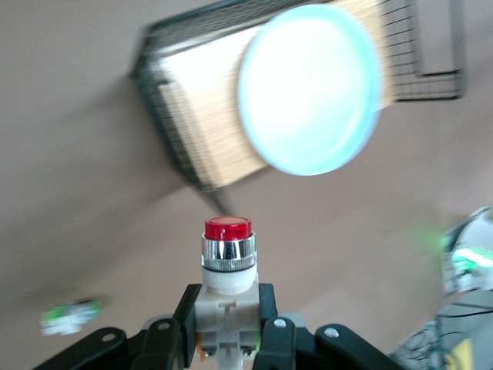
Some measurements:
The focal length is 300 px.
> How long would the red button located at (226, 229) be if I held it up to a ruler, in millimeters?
22
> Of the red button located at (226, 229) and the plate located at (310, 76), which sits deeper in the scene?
plate
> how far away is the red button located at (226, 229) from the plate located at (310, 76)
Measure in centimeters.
26.8
